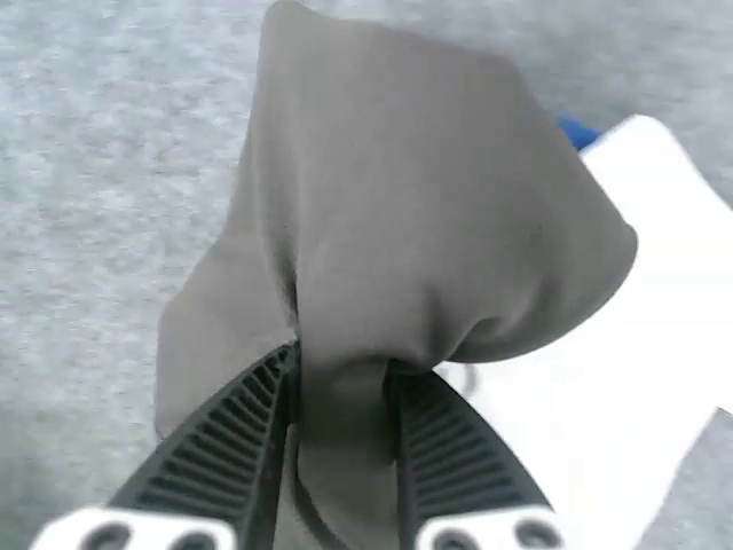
Input: From this vantage point, how far off is the point at [17, 224]? Tell me briefly.
Output: It's about 26.2 cm away.
Input: Quick sanity check: the point at [188, 122] more than 57 cm out from the camera?
Output: no
Input: camera to the point at [222, 199] distance pls
Tell me briefly.
Output: About 27.2 cm from the camera.
Input: What depth would a depth sensor at the camera report for the point at [79, 202]? Tell me briefly.
Output: About 26.4 cm from the camera.
Input: How far off is the point at [247, 25] from whoever took this picture? Tell me briefly.
Output: 26.8 cm.
